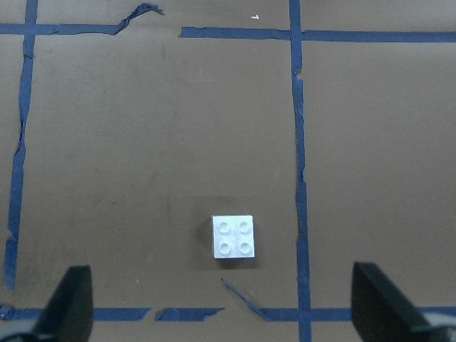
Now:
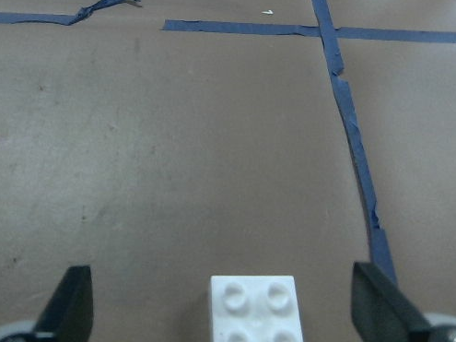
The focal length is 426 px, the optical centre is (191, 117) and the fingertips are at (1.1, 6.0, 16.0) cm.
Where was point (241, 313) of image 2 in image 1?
[226, 234]
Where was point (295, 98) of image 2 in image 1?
[267, 94]
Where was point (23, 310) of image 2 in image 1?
[122, 229]
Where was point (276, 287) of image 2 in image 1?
[243, 222]
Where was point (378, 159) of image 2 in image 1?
[311, 139]
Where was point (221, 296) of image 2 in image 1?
[217, 227]
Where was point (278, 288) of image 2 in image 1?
[244, 222]
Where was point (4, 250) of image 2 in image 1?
[107, 198]
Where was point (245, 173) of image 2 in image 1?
[232, 149]
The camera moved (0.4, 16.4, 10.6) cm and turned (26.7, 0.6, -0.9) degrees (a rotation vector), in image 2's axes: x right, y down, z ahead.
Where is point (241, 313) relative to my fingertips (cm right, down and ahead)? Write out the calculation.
Same point in image 1: (226, 234)
Lens distortion: small
Corrected for the turn = (226, 234) rotated by (-26.7, -0.6, 0.9) degrees = (227, 502)
Parallax in y = 502 - 313 = 189 px
Pixels from centre = 502 - 117 = 385 px
Depth = (focal length · move down - pixels from centre · move ahead) / parallax = (426 · 16.4 - 385 · 10.6) / 189 = (6986.4 - 4081) / 189 = 2905.4 / 189 = 15.4 cm
Right of the camera = (x - centre x) · depth / focal length = (241 - 191) · 15.4 / 426 = 1.8 cm
Down from the camera = (y - centre y) · depth / focal length = (313 - 117) · 15.4 / 426 = 7.1 cm
From the fingertips = (right, down, depth) - fingertips = (1.8, 7.1, 15.4) - (1.1, 6.0, 16.0) = (0.7, 1.1, -0.6) cm
Between the fingers? maybe
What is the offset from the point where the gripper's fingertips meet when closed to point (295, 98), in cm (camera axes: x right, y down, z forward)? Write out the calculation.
Same point in image 1: (267, 94)
Lens distortion: small
Corrected for the turn = (267, 94) rotated by (-26.7, -0.6, 0.9) degrees = (268, 304)
Parallax in y = 304 - 98 = 206 px
Pixels from centre = 304 - 117 = 187 px
Depth = (focal length · move down - pixels from centre · move ahead) / parallax = (426 · 16.4 - 187 · 10.6) / 206 = (6986.4 - 1982.2) / 206 = 5004.2 / 206 = 24.3 cm
Right of the camera = (x - centre x) · depth / focal length = (295 - 191) · 24.3 / 426 = 5.9 cm
Down from the camera = (y - centre y) · depth / focal length = (98 - 117) · 24.3 / 426 = -1.1 cm
From the fingertips = (right, down, depth) - fingertips = (5.9, -1.1, 24.3) - (1.1, 6.0, 16.0) = (4.8, -7.1, 8.3) cm
Between the fingers? no
